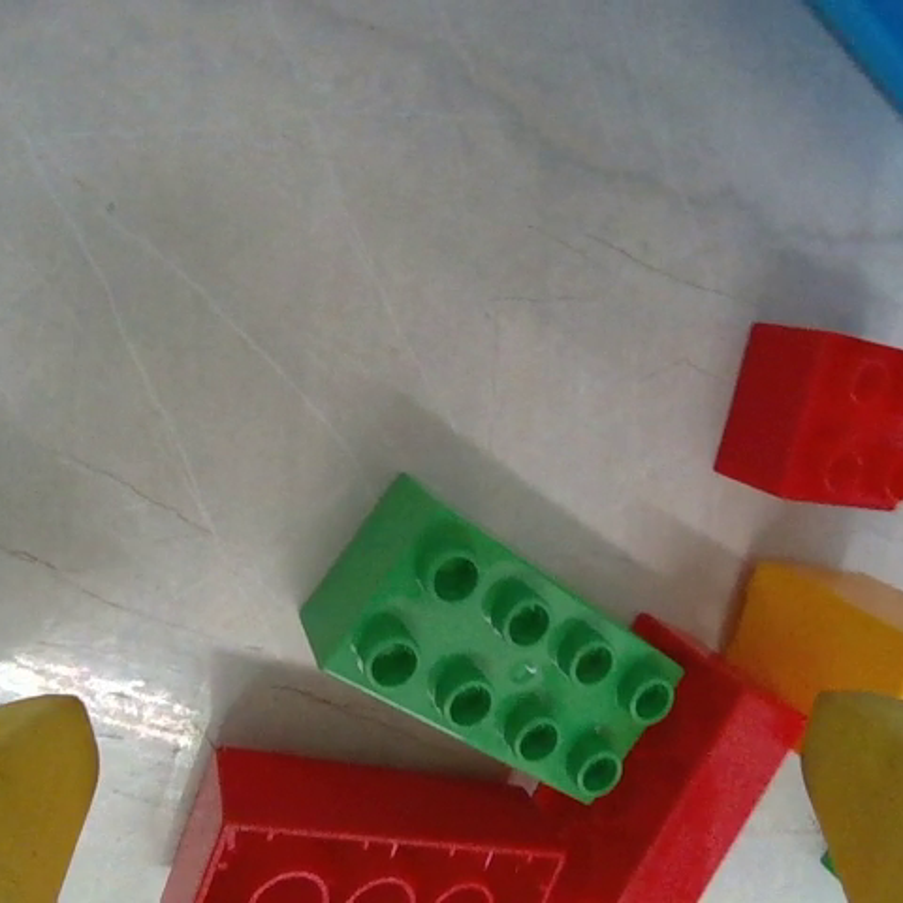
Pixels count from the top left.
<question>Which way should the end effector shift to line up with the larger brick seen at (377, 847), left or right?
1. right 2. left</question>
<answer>2</answer>
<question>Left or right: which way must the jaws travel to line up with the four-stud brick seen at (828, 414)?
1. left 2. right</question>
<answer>2</answer>
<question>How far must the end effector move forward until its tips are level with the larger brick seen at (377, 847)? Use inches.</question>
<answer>0.6 in</answer>
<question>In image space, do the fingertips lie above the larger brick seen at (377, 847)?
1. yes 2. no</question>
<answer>1</answer>
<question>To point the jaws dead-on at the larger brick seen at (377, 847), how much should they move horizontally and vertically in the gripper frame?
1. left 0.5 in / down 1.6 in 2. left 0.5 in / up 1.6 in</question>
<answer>1</answer>
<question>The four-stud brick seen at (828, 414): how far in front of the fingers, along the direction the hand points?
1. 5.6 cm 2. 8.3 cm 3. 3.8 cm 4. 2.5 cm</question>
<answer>1</answer>
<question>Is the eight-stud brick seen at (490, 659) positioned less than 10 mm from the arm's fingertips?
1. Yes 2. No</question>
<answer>2</answer>
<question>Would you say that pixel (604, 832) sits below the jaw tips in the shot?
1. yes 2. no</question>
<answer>1</answer>
